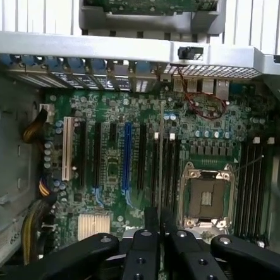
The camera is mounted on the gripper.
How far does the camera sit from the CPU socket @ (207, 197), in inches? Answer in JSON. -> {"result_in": 14.0}
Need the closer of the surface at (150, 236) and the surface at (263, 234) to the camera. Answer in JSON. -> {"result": "surface at (150, 236)"}
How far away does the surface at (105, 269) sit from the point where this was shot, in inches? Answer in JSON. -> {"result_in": 3.7}
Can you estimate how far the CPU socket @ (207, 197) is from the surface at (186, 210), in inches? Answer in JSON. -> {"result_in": 1.3}
